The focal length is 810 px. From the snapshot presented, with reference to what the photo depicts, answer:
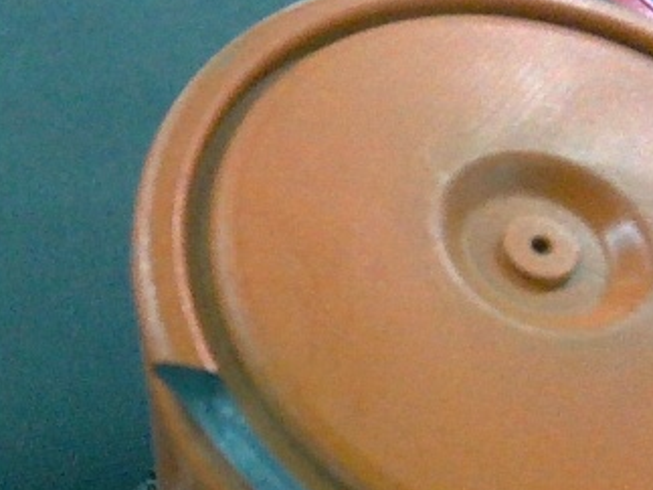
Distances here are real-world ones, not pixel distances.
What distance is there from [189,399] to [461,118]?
0.03 metres

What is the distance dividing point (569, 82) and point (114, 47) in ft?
1.62

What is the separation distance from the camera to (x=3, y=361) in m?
0.32

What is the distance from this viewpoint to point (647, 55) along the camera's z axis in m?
0.07

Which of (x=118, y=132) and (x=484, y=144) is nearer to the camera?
(x=484, y=144)

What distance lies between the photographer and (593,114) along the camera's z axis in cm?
6.6

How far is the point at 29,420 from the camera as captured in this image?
0.30 m

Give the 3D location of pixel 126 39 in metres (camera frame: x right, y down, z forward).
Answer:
(-0.132, -0.135, 0.531)

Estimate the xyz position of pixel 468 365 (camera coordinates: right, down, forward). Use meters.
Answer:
(0.010, 0.009, 0.060)

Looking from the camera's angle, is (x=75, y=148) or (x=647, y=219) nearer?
(x=647, y=219)

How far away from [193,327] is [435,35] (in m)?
0.03

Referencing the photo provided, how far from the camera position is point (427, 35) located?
6.7 centimetres

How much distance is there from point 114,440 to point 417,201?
27.3cm

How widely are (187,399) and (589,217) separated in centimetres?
3.4

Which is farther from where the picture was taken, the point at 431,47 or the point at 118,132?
the point at 118,132

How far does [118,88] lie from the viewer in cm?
48.4

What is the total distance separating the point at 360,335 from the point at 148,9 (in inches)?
21.68

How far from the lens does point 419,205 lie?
61 millimetres

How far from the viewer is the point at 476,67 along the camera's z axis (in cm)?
6.6

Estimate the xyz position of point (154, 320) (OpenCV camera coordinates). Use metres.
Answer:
(-0.013, 0.006, 0.058)

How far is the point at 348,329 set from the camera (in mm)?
59
